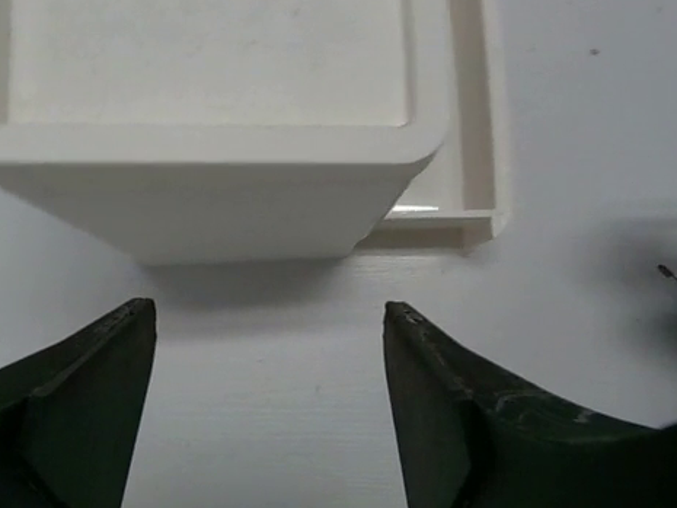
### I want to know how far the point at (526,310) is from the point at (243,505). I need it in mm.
269 mm.

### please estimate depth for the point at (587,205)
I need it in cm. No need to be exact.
49 cm.

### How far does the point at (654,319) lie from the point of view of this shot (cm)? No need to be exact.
48 cm.

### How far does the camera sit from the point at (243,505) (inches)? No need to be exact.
17 in.

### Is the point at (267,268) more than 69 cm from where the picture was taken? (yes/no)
No.

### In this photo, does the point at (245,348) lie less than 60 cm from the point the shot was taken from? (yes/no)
Yes.

